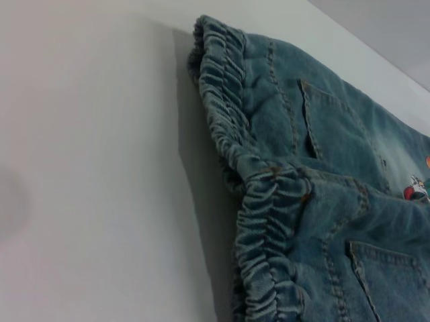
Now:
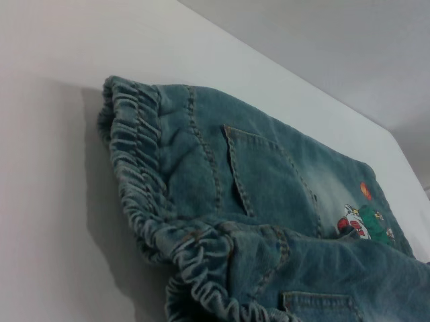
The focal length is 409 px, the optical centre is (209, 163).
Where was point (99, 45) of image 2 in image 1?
out of view
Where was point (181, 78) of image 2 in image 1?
[259, 32]
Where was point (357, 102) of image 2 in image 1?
[427, 79]
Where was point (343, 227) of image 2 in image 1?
[411, 194]
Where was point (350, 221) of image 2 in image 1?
[416, 192]
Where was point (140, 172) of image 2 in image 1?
[226, 105]
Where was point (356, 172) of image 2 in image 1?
[422, 145]
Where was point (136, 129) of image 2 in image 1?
[223, 67]
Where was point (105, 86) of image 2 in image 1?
[196, 25]
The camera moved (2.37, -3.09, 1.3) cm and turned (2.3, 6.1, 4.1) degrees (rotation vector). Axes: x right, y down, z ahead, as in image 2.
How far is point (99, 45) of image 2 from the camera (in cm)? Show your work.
Match in image 1: out of view, so can't triangulate
Depth ≈ 32.7 cm
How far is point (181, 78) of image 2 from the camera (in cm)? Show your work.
Match in image 1: (259, 32)
Lens distortion: small
With the camera's turn undone = (259, 32) rotated by (-2.3, -6.1, -4.1) degrees = (206, 49)
Shift in y = 49 - 78 = -29 px
Pixels from centre = 49 - 163 = -114 px
Depth = (focal length * move down - pixels from centre * move ahead) / shift = (409 * (-3.09) - (-114) * 1.3) / (-29) = (-1263.81 - (-148.2)) / (-29) = -1115.61 / (-29) = 38.5 cm
